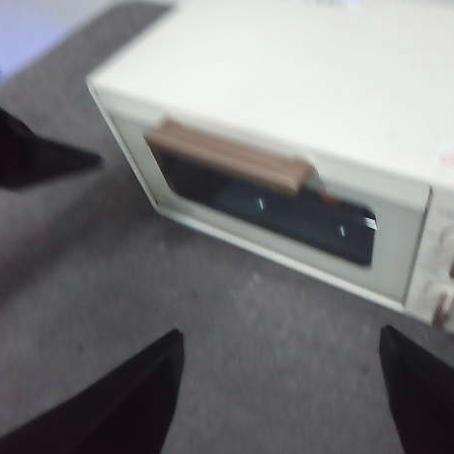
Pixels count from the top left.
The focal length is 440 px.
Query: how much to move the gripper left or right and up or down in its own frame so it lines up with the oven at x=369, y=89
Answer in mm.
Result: Right 65 mm; up 54 mm
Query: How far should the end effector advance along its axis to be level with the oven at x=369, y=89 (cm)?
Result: 23.7 cm
